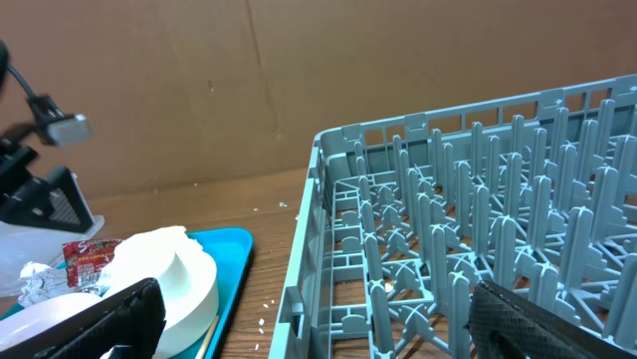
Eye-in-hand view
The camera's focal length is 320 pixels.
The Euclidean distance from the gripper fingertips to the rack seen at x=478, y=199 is 24.8 cm.
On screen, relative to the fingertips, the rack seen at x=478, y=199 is higher.
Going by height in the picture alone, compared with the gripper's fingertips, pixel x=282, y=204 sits higher.
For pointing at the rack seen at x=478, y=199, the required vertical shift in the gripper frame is down.
